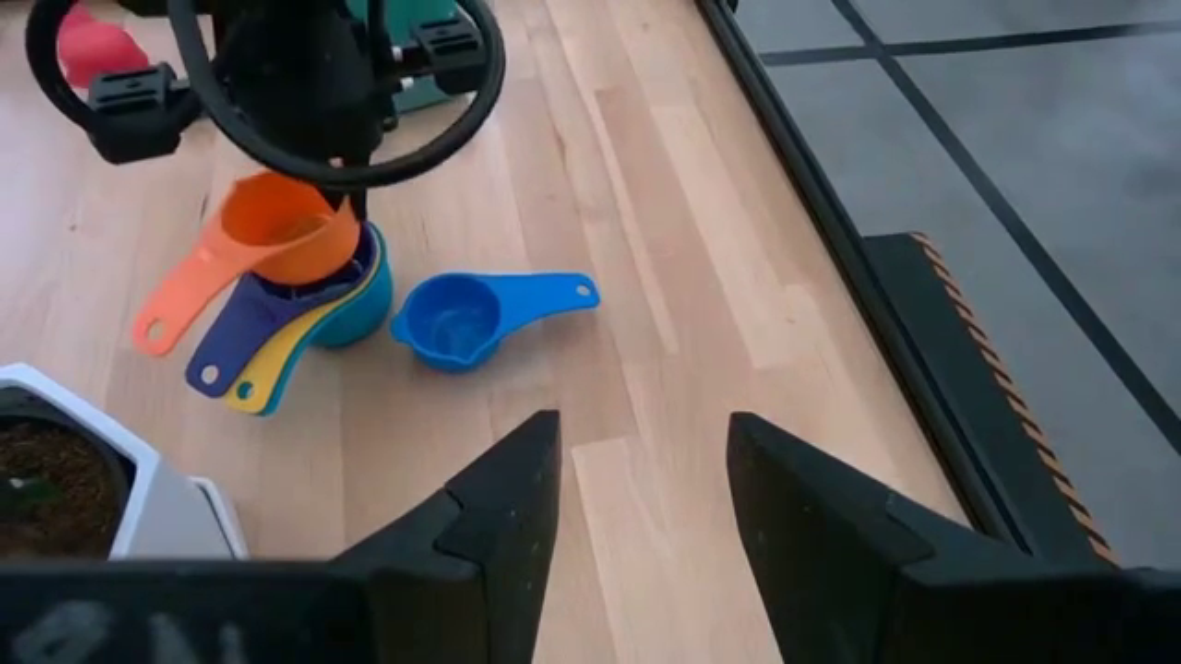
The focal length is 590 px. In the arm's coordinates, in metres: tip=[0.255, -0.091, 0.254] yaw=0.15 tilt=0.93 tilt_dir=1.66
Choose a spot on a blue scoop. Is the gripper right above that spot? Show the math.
Blue scoop: pixel (465, 310)
Spot straight below the gripper: (571, 610)
Offset right in the picture ~ -0.078 m
Offset up in the picture ~ 0.191 m
Picture right, in the arm's axes = (cos(yaw), sin(yaw)) = (cos(0.15), sin(0.15)) = (0.989, 0.149)
Picture up, in the arm's axes = (-sin(yaw), cos(yaw)) = (-0.149, 0.989)
Move = offset right * picture right + offset up * picture up = -0.078 * (0.989, 0.149) + 0.191 * (-0.149, 0.989) = (-0.106, 0.177) m
Target = tip + move = (0.255, -0.091) + (-0.106, 0.177) = (0.149, 0.086) m
Distance to move = sqrt((-0.106)**2 + 0.177**2) = 0.206 m
Lined up (within 0.02 m)? 0.206 >= 0.02, so no
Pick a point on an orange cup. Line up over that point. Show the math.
Orange cup: pixel (288, 255)
Spot straight below the gripper: (571, 610)
Offset right in the picture ~ -0.160 m
Offset up in the picture ~ 0.159 m
Picture right, in the arm's axes = (cos(yaw), sin(yaw)) = (cos(0.15), sin(0.15)) = (0.989, 0.149)
Picture up, in the arm's axes = (-sin(yaw), cos(yaw)) = (-0.149, 0.989)
Move = offset right * picture right + offset up * picture up = -0.160 * (0.989, 0.149) + 0.159 * (-0.149, 0.989) = (-0.182, 0.133) m
Target = tip + move = (0.255, -0.091) + (-0.182, 0.133) = (0.073, 0.042) m
Distance to move = sqrt((-0.182)**2 + 0.133**2) = 0.225 m
Lined up already (within 0.02 m)? 0.225 >= 0.02, so no
